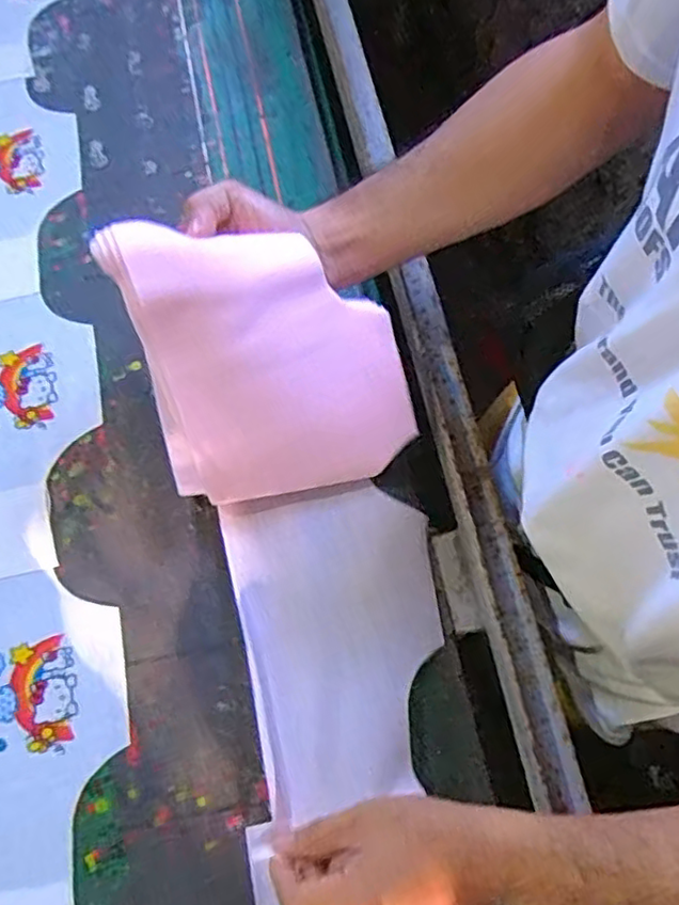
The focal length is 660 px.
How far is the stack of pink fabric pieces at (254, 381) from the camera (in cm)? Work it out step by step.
Edge pixels: (96, 233), (414, 438)
Real span ≈ 27.0 cm
Span in pixels = √((414 − 96)² + (438 − 233)²) = 378 px
Depth = focal length × real span ÷ span in pixels = 660 × 27.0 ÷ 378 = 47.1 cm
